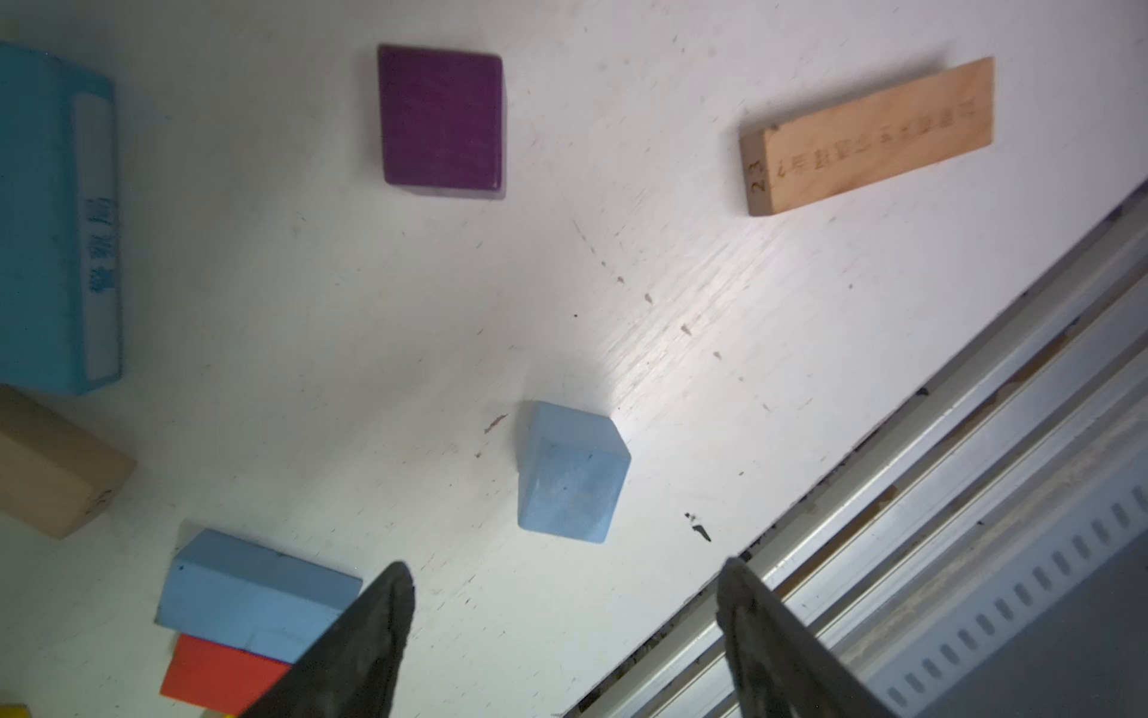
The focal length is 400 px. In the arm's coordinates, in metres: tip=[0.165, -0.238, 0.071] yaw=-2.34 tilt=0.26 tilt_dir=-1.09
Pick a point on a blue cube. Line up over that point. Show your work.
Blue cube: at (576, 462)
Where the gripper would land: (559, 499)
Gap right in the picture ≈ 0.005 m
Gap up in the picture ≈ 0.012 m
Picture right, in the arm's axes = (cos(yaw), sin(yaw)) = (cos(-2.34), sin(-2.34)) = (-0.696, -0.718)
Picture up, in the arm's axes = (-sin(yaw), cos(yaw)) = (0.718, -0.696)
Move = gap right · picture right + gap up · picture up = 0.005 · (-0.696, -0.718) + 0.012 · (0.718, -0.696) = (0.005, -0.012) m
New position = tip + move = (0.165, -0.238) + (0.005, -0.012) = (0.170, -0.250) m
Distance to move = √(0.005² + (-0.012)²) = 0.013 m
Lined up to begin with (within 0.02 m)? 0.013 < 0.02, so yes
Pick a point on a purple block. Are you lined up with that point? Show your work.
Purple block: at (440, 88)
Where the gripper would land: (559, 499)
Gap right in the picture ≈ -0.028 m
Gap up in the picture ≈ 0.107 m
Picture right, in the arm's axes = (cos(yaw), sin(yaw)) = (cos(-2.34), sin(-2.34)) = (-0.696, -0.718)
Picture up, in the arm's axes = (-sin(yaw), cos(yaw)) = (0.718, -0.696)
Move = gap right · picture right + gap up · picture up = -0.028 · (-0.696, -0.718) + 0.107 · (0.718, -0.696) = (0.096, -0.054) m
New position = tip + move = (0.165, -0.238) + (0.096, -0.054) = (0.261, -0.292) m
Distance to move = √(0.096² + (-0.054)²) = 0.110 m
Lined up (within 0.02 m)? 0.110 ≥ 0.02, so no
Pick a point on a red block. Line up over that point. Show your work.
Red block: at (217, 677)
Where the gripper would land: (559, 499)
Gap right in the picture ≈ -0.128 m
Gap up in the picture ≈ -0.072 m
Picture right, in the arm's axes = (cos(yaw), sin(yaw)) = (cos(-2.34), sin(-2.34)) = (-0.696, -0.718)
Picture up, in the arm's axes = (-sin(yaw), cos(yaw)) = (0.718, -0.696)
Move = gap right · picture right + gap up · picture up = -0.128 · (-0.696, -0.718) + (-0.072) · (0.718, -0.696) = (0.037, 0.142) m
New position = tip + move = (0.165, -0.238) + (0.037, 0.142) = (0.202, -0.096) m
Distance to move = √(0.037² + 0.142²) = 0.147 m
Lined up to begin with (within 0.02 m)? 0.147 ≥ 0.02, so no
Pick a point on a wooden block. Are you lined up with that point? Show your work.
Wooden block: at (918, 123)
Where the gripper would land: (559, 499)
Gap right in the picture ≈ 0.113 m
Gap up in the picture ≈ 0.106 m
Picture right, in the arm's axes = (cos(yaw), sin(yaw)) = (cos(-2.34), sin(-2.34)) = (-0.696, -0.718)
Picture up, in the arm's axes = (-sin(yaw), cos(yaw)) = (0.718, -0.696)
Move = gap right · picture right + gap up · picture up = 0.113 · (-0.696, -0.718) + 0.106 · (0.718, -0.696) = (-0.003, -0.155) m
New position = tip + move = (0.165, -0.238) + (-0.003, -0.155) = (0.162, -0.393) m
Distance to move = √((-0.003)² + (-0.155)²) = 0.155 m
Lined up (within 0.02 m)? 0.155 ≥ 0.02, so no
